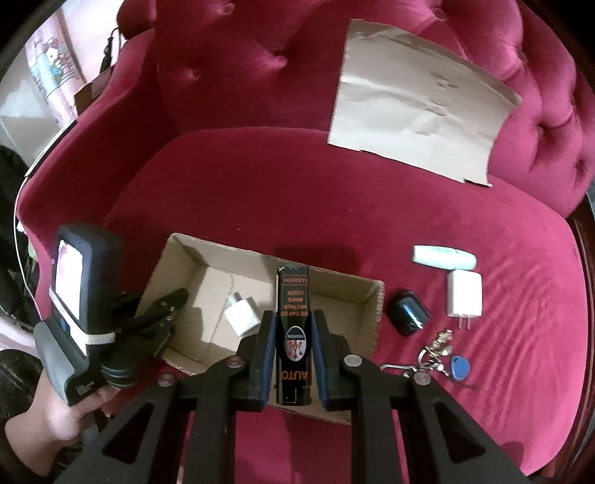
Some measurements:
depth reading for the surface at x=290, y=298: 0.114 m
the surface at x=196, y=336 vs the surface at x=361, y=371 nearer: the surface at x=361, y=371
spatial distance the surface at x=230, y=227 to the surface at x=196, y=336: 0.144 m
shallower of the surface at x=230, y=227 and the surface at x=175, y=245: the surface at x=175, y=245
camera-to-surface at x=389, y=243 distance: 0.262 m
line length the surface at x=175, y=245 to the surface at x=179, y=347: 0.117 m
